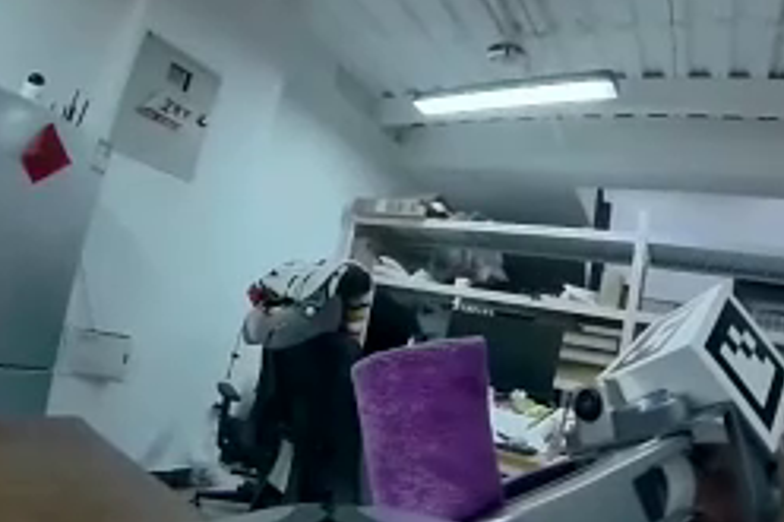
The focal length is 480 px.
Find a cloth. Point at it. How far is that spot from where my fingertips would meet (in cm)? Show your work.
Where the fingertips would meet: at (356, 491), depth ≈ 11.0 cm
Cloth: at (428, 441), depth ≈ 15.8 cm
Ahead = object depth − fingertip depth = 15.8 − 11.0 = 4.8 cm
Right of the fingertips ≈ 2.8 cm
Down from the fingertips ≈ 0.5 cm
Distance = √(ahead² + right² + down²) = √(4.8² + 2.8² + 0.5²) = 5.6 cm
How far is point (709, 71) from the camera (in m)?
2.40
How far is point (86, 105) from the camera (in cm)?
190.6
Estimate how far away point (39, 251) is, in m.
1.50
